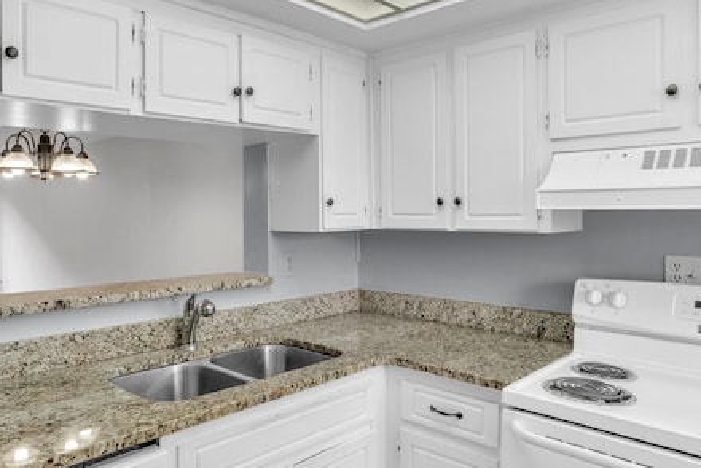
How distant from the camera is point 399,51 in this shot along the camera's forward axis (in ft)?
7.97

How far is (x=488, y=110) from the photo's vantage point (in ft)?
7.10

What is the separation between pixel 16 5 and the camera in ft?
4.51

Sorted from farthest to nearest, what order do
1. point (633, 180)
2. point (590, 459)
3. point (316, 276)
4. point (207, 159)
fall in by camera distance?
point (207, 159) > point (316, 276) > point (633, 180) > point (590, 459)

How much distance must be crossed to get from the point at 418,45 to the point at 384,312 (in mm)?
1300

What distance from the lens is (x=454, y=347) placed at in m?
2.14

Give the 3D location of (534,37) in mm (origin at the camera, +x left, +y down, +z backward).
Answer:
(-666, -723, -2059)

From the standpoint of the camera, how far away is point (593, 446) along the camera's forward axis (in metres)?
1.48

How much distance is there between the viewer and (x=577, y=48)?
6.47 ft

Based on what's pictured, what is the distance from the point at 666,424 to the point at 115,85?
1.78m

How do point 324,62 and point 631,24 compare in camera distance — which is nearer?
point 631,24

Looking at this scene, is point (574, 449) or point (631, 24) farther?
point (631, 24)

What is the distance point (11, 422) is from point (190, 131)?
1172 millimetres

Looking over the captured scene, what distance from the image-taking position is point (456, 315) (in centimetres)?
255

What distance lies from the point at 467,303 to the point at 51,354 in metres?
1.73

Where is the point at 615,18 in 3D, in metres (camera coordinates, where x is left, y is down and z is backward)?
(-0.87, -0.72, -1.89)

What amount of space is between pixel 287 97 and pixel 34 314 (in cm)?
122

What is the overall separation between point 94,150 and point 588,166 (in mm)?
3973

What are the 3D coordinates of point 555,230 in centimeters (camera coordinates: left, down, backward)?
(-73, -1, -204)

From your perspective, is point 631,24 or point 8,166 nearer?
point 631,24

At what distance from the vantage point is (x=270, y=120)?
2.06m

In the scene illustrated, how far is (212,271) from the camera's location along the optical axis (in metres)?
3.75

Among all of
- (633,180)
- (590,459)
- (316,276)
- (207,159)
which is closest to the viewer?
(590,459)
